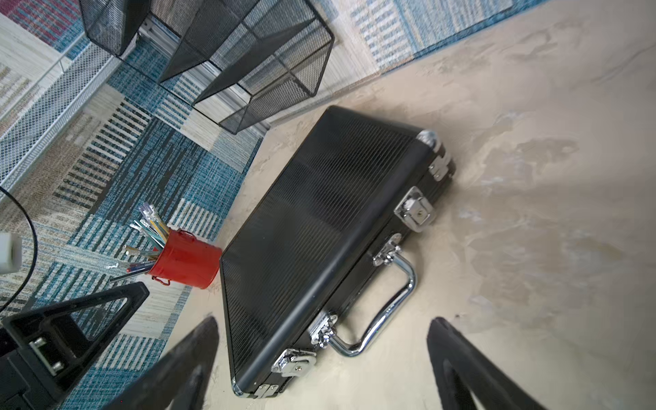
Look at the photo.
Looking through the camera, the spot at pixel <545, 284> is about 15.9cm away.
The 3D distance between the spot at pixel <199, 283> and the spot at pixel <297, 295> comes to 38.6cm.
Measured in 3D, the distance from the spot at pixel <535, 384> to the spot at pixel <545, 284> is 5.9cm.
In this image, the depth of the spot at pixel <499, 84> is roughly 25.0cm.
